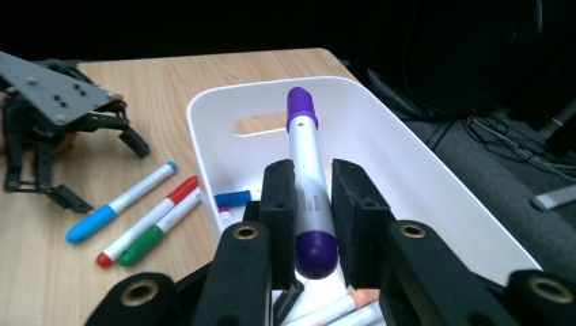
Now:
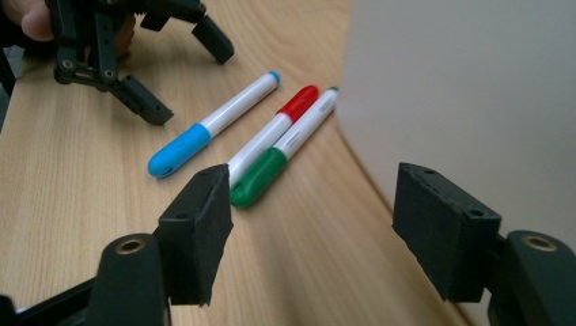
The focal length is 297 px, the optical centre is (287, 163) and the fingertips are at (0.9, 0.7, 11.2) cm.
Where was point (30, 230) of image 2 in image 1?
out of view
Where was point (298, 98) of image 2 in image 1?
[183, 186]
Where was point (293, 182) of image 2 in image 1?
[167, 248]
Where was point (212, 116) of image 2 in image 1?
[119, 199]
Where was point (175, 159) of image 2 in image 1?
[87, 231]
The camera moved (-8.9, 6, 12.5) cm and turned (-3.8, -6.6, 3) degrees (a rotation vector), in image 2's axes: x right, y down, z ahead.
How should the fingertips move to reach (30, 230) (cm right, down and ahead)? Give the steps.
Match in image 1: out of view, so can't triangulate
Estimated depth ≈ 17.1 cm
Right of the camera ≈ -15.0 cm
Down from the camera ≈ 3.9 cm
Offset = (right, down, depth) - fingertips = (-15.0, 3.9, 17.1) - (0.9, 0.7, 11.2) = (-15.9, 3.2, 5.9) cm
Between the fingers? no
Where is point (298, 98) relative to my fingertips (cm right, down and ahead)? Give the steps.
Match in image 1: (183, 186)
Lens distortion: small
Corrected for the turn = (183, 186) rotated by (3.8, 6.6, -3) degrees = (221, 170)
Parallax in x = 221 - 298 = -77 px
Pixels from centre = 221 - 287 = -66 px
Depth = (focal length · move right - pixels from centre · move ahead) / parallax = (297 · (-8.9) - (-66) · 12.5) / (-77) = (-2643.3 - (-825)) / (-77) = -1818.3 / (-77) = 23.6 cm
Right of the camera = (x - centre x) · depth / focal length = (298 - 287) · 23.6 / 297 = 0.9 cm
Down from the camera = (y - centre y) · depth / focal length = (98 - 163) · 23.6 / 297 = -5.2 cm
Offset = (right, down, depth) - fingertips = (0.9, -5.2, 23.6) - (0.9, 0.7, 11.2) = (0.0, -5.9, 12.4) cm
Between the fingers? no
